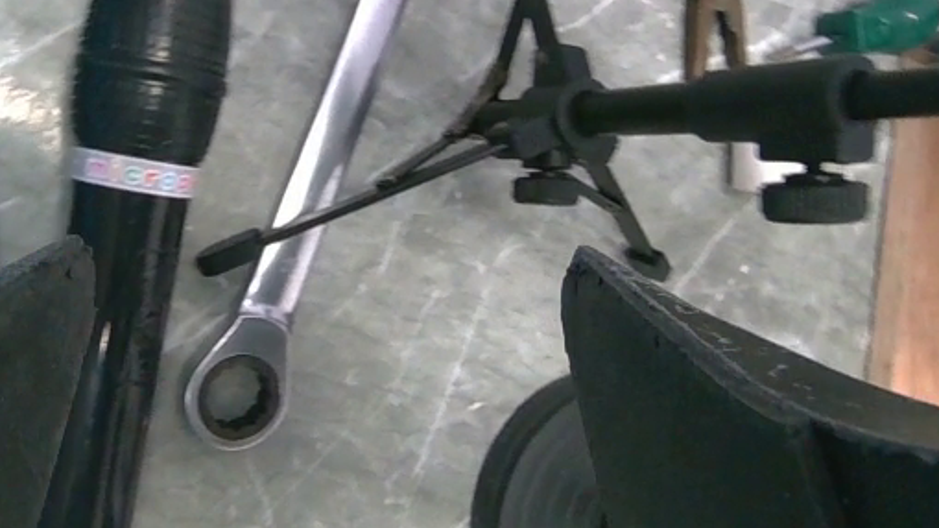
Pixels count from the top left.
**Question:** Compared with the black microphone at x=157, y=24, which side edge of the frame is the screwdriver at x=891, y=21 farther from, right or left?
[A] left
[B] right
**Answer:** [A] left

**Question:** A guess about which side of the screwdriver at x=891, y=21 the black microphone at x=157, y=24 is on turned out incorrect. Which side was guessed, right or left?
[A] left
[B] right
**Answer:** [B] right

